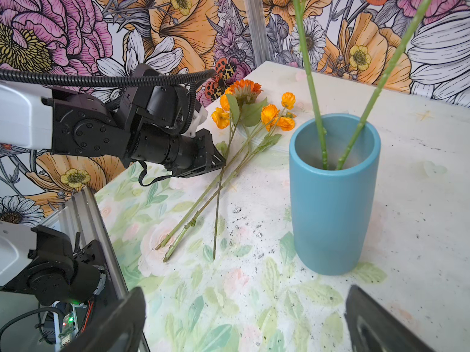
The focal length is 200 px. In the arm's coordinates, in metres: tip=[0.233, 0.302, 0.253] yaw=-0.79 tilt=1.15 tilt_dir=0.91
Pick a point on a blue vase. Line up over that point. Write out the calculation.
Blue vase: pixel (332, 196)
Going straight down, the gripper lands at: (290, 332)
Gap right in the picture ≈ 0.063 m
Gap up in the picture ≈ 0.076 m
Picture right, in the arm's axes = (cos(yaw), sin(yaw)) = (cos(-0.79), sin(-0.79)) = (0.704, -0.710)
Picture up, in the arm's axes = (-sin(yaw), cos(yaw)) = (0.710, 0.704)
Move = gap right × picture right + gap up × picture up = 0.063 × (0.704, -0.710) + 0.076 × (0.710, 0.704) = (0.098, 0.009) m
Target = tip + move = (0.233, 0.302) + (0.098, 0.009) = (0.331, 0.311) m
Distance to move = √(0.098² + 0.009²) = 0.098 m
Lined up before moving (within 0.02 m)? 0.098 ≥ 0.02, so no
